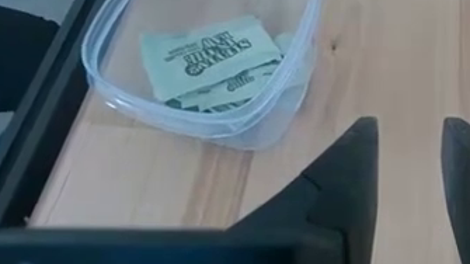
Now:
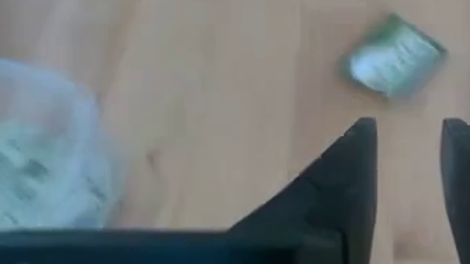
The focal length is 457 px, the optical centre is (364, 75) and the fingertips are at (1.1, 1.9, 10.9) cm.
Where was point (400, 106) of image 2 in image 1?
out of view
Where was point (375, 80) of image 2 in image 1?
out of view
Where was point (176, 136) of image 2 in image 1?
[356, 28]
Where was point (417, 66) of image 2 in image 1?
out of view
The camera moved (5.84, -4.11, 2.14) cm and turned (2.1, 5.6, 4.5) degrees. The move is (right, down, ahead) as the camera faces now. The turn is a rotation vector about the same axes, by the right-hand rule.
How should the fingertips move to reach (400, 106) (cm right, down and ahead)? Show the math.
In image 1: out of view, so can't triangulate
Estimated depth ≈ 22.4 cm
Right of the camera = (x - centre x) · depth / focal length = (400 - 364) · 22.4 / 457 = 1.8 cm
Down from the camera = (y - centre y) · depth / focal length = (106 - 75) · 22.4 / 457 = 1.5 cm
From the fingertips = (right, down, depth) - fingertips = (1.8, 1.5, 22.4) - (1.1, 1.9, 10.9) = (0.7, -0.4, 11.5) cm
Between the fingers? no
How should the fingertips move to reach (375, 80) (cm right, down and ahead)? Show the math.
In image 1: out of view, so can't triangulate
Estimated depth ≈ 22.6 cm
Right of the camera = (x - centre x) · depth / focal length = (375 - 364) · 22.6 / 457 = 0.5 cm
Down from the camera = (y - centre y) · depth / focal length = (80 - 75) · 22.6 / 457 = 0.2 cm
From the fingertips = (right, down, depth) - fingertips = (0.5, 0.2, 22.6) - (1.1, 1.9, 10.9) = (-0.6, -1.7, 11.7) cm
Between the fingers? no
